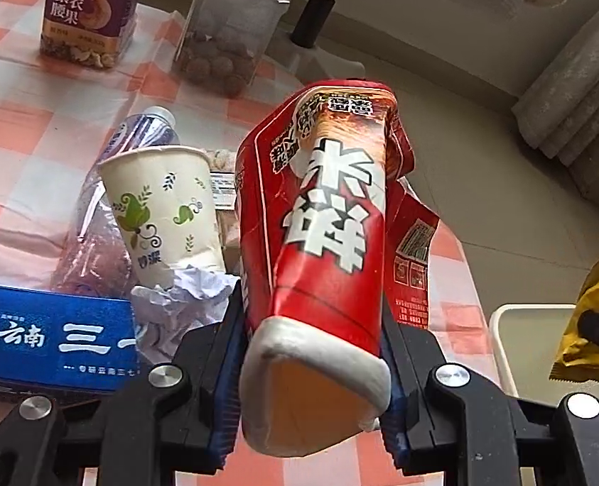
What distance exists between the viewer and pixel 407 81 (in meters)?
1.34

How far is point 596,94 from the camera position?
3.883ft

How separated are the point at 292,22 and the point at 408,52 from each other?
1.346ft

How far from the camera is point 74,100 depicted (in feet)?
1.19

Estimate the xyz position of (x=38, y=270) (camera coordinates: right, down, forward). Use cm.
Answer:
(-17.9, 2.4, 26.4)

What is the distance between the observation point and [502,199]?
1148 mm

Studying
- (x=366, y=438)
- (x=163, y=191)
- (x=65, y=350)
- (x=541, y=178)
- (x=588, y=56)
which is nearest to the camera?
(x=65, y=350)

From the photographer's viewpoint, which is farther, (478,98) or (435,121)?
(478,98)

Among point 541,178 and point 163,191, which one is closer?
point 163,191

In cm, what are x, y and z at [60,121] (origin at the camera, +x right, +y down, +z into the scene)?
(-21.6, -10.3, 34.0)

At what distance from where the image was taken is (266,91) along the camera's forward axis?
19.48 inches

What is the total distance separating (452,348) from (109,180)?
0.32 metres

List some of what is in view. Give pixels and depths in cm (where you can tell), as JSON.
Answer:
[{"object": "paper cup", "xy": [165, 214], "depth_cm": 24.1}, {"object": "crushed red noodle cup", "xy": [325, 257]}]

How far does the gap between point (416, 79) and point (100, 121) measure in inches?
49.72

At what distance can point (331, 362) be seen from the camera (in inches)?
2.87

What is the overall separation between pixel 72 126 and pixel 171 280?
0.692ft

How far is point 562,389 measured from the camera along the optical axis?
1.685 feet

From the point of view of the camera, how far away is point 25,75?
13.80 inches
